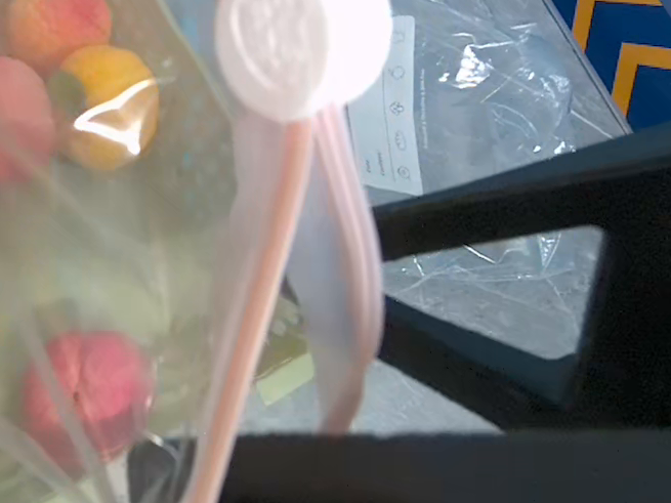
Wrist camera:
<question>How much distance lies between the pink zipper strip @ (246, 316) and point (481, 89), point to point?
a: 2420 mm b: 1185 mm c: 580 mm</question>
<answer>c: 580 mm</answer>
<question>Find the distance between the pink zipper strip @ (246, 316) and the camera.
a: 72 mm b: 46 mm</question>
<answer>a: 72 mm</answer>
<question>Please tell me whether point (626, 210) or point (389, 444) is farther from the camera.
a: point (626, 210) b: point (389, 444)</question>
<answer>a: point (626, 210)</answer>
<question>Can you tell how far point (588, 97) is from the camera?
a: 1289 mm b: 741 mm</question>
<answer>b: 741 mm</answer>
